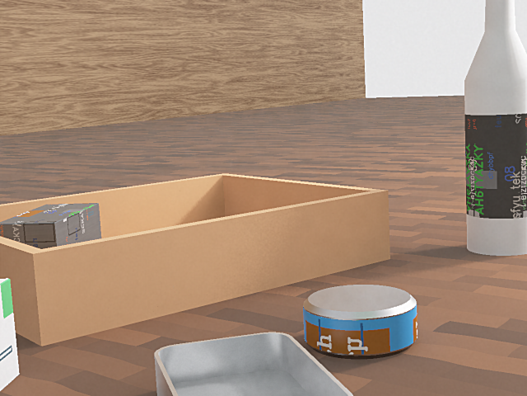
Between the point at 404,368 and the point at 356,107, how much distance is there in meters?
4.001

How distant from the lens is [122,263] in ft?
2.337

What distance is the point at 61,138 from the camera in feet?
10.661

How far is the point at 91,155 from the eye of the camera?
7.901 feet

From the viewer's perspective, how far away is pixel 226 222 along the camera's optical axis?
30.54 inches

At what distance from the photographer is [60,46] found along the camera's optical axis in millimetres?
3855

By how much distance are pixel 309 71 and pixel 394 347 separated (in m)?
4.875

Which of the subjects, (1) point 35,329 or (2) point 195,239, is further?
(2) point 195,239

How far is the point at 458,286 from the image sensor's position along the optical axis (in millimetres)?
788

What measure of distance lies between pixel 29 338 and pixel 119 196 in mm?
358

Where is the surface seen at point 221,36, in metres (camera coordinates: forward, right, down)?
(4.718, -0.232, -0.898)

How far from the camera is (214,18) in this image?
15.295 feet

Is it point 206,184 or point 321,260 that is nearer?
point 321,260

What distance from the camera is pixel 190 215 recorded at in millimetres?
1096

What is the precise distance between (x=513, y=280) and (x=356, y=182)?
75.4 cm

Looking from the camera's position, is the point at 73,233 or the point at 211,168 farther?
the point at 211,168

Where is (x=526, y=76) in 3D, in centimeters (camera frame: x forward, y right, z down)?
(88.1, 27.4, -12.6)
